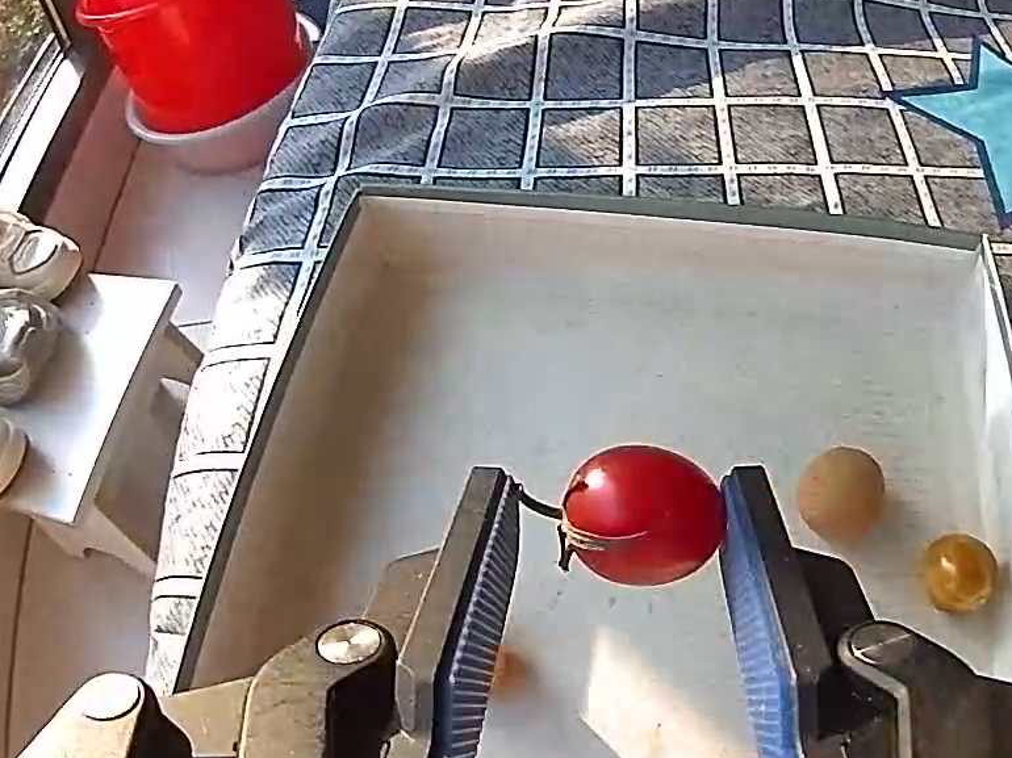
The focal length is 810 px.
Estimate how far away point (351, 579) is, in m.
0.21
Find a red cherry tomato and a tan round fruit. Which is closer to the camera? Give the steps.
Red cherry tomato: at (644, 518), depth ≈ 10.9 cm
Tan round fruit: at (841, 495), depth ≈ 20.2 cm
Depths: 10.9 < 20.2
Closer to the camera: red cherry tomato
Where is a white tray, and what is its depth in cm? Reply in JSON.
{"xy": [873, 336], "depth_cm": 25.9}
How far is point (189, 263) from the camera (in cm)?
102.5
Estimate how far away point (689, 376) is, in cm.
25.1
